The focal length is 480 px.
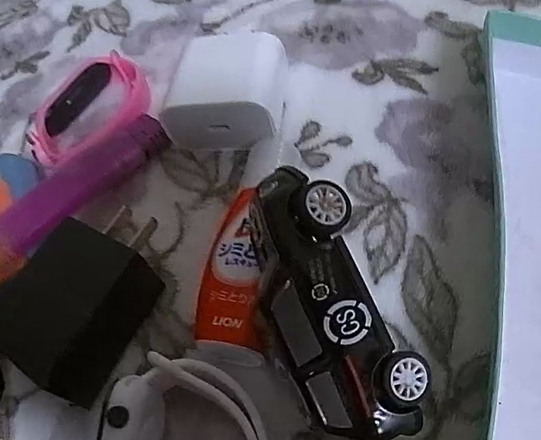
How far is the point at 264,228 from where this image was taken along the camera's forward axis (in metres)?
0.117

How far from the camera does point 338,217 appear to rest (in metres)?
0.110

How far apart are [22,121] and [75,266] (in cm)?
13.3

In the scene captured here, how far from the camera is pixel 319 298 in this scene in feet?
0.348

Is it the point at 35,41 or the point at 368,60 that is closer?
the point at 368,60

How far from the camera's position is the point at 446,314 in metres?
0.138

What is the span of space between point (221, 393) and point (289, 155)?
0.303ft

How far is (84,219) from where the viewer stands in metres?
0.183

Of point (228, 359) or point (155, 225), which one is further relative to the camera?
point (155, 225)

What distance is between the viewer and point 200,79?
0.566 feet

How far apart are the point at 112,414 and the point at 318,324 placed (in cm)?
5.7

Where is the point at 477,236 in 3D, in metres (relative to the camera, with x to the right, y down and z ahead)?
(0.069, 0.002, 0.149)

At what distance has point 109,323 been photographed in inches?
5.42

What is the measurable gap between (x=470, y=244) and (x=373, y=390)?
2.79 inches

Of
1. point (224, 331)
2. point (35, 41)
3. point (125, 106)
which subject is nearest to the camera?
point (224, 331)

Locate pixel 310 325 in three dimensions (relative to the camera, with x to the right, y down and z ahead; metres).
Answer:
(0.009, 0.023, 0.105)

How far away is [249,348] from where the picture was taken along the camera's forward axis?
0.126 m

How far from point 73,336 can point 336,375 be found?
76 mm

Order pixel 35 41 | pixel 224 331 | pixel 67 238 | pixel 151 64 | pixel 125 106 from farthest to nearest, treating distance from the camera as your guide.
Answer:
pixel 35 41 > pixel 151 64 > pixel 125 106 > pixel 67 238 > pixel 224 331

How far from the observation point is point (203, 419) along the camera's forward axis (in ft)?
0.441

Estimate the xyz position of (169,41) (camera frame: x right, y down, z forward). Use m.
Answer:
(-0.047, -0.094, 0.232)

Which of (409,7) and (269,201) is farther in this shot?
(409,7)

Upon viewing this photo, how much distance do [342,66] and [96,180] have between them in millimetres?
112
